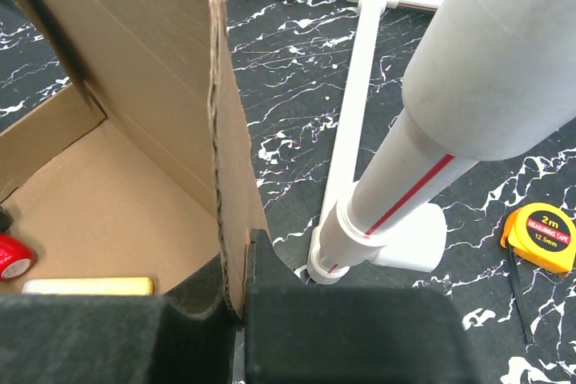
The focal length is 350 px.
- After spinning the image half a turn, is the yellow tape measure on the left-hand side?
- yes
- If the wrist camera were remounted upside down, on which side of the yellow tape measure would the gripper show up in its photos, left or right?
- right
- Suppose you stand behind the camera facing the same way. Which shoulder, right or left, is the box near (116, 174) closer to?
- left
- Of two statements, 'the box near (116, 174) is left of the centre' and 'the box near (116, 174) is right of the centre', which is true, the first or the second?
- the first
